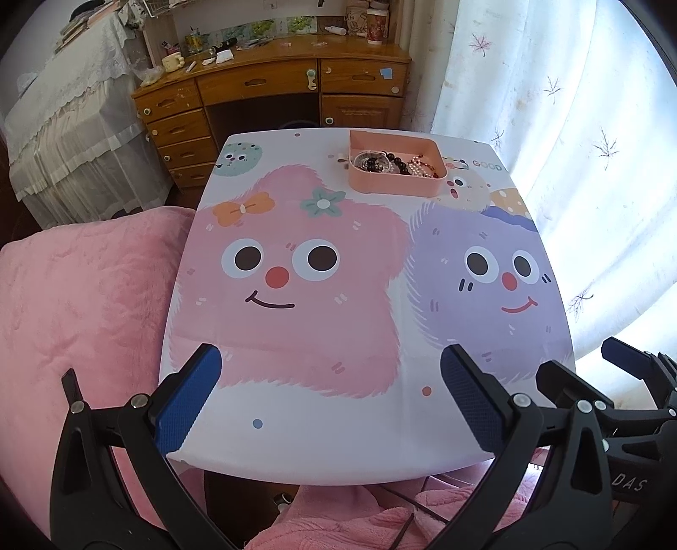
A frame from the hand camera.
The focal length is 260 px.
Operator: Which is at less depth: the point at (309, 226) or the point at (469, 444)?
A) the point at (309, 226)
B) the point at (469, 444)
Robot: B)
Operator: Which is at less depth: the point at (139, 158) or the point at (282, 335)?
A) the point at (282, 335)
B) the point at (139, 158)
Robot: A)
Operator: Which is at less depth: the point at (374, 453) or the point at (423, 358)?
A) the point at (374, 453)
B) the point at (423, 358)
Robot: A)
